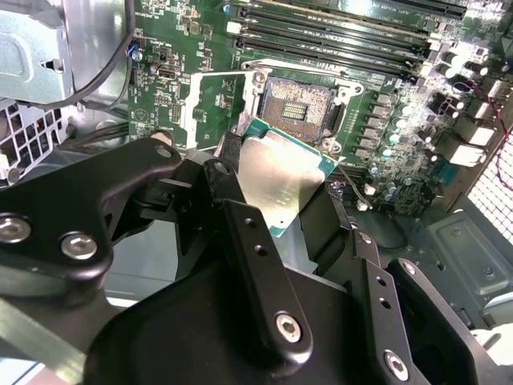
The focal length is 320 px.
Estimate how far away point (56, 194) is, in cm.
7.3
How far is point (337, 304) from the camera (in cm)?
8.6
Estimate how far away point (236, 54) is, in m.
0.25
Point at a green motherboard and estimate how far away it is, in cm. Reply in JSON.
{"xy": [369, 80], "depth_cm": 26.0}
